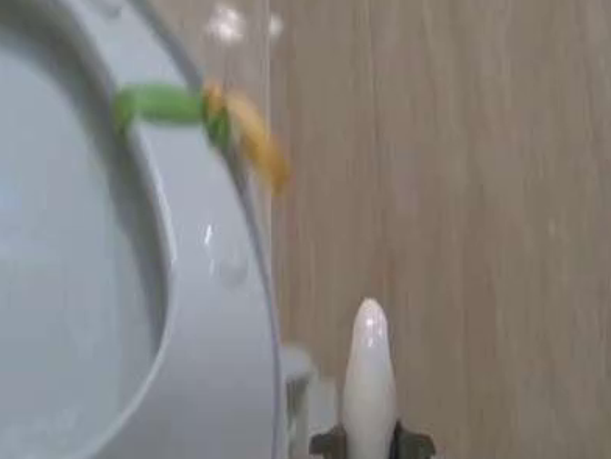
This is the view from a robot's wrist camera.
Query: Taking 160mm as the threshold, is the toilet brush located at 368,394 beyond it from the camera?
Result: Yes.
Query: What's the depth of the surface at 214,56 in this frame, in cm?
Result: 93cm.
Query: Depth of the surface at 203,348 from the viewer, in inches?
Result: 14in.
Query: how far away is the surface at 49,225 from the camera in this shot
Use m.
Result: 0.40m.
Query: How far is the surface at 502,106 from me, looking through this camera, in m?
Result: 0.62m.
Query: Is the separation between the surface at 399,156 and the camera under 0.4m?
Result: No.
